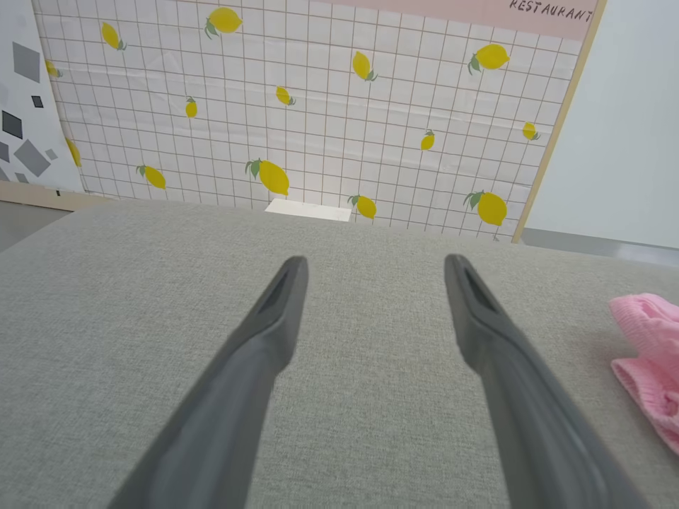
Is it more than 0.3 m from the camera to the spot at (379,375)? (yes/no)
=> No.
